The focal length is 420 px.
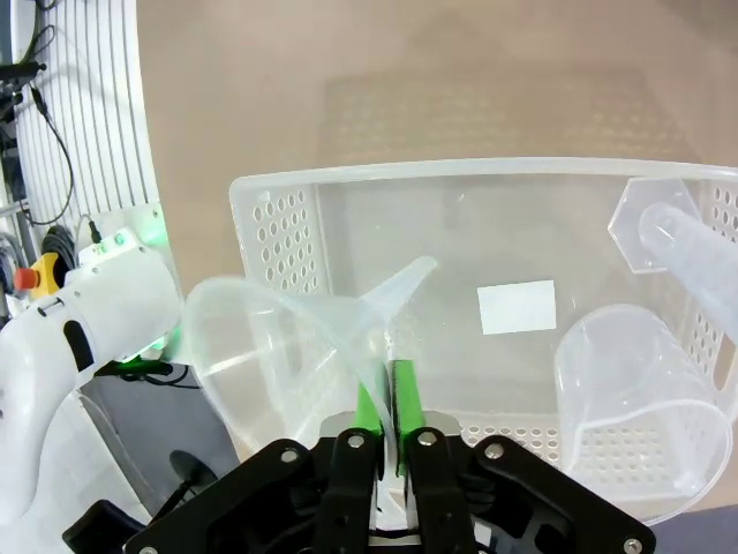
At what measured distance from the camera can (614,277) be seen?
0.24m

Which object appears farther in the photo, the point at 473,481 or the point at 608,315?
the point at 608,315

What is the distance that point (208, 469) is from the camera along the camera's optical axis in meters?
1.89

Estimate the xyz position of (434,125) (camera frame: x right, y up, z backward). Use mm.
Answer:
(37, 95, -237)

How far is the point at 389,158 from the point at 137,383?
201.8 cm

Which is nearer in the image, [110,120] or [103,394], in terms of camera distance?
[110,120]

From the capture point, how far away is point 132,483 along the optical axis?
86.24 inches

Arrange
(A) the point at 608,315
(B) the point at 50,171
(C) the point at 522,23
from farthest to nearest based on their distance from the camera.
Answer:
(B) the point at 50,171, (A) the point at 608,315, (C) the point at 522,23

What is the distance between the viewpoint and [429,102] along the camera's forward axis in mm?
232

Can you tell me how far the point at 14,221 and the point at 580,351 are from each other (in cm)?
89.1

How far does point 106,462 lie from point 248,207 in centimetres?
267.1

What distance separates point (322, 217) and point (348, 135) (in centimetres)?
5.9

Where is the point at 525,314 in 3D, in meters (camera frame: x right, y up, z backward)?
(0.102, -0.021, -0.266)

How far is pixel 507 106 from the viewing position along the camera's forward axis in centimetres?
22.0

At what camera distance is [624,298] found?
0.790ft

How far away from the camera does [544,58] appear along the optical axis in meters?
0.20

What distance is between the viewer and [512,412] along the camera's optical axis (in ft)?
0.98
